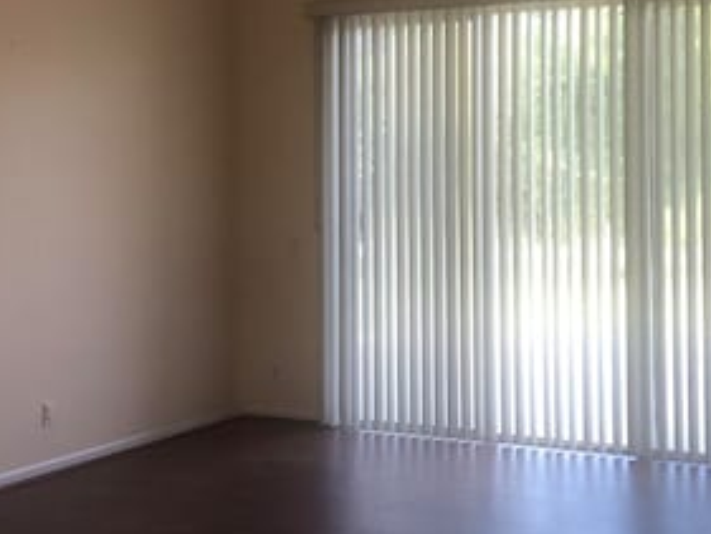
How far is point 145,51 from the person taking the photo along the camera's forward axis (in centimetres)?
676

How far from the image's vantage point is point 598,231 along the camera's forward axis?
644 centimetres

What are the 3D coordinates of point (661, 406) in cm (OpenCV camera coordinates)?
(148, 67, 633)

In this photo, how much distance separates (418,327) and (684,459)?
1.55 meters

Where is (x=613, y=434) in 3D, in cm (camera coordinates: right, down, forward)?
(128, 82, 646)

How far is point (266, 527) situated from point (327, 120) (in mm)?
2656

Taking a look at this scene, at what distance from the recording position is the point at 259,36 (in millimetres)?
7396

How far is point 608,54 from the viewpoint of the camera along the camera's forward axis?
638 centimetres

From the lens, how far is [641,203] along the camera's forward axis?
20.7ft

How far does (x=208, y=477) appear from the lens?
6.13 m

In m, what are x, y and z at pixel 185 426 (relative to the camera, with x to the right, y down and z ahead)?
(-0.93, 0.87, 7.20)

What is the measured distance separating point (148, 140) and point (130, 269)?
687mm

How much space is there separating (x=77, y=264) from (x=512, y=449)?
2365 millimetres

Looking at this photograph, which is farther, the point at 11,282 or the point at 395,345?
the point at 395,345

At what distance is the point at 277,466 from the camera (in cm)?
632

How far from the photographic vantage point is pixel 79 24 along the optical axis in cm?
630

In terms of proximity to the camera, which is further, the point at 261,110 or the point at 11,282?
the point at 261,110

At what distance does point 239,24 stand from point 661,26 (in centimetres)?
249

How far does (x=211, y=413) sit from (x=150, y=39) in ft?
7.01

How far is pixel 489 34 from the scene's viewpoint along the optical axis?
21.9 ft
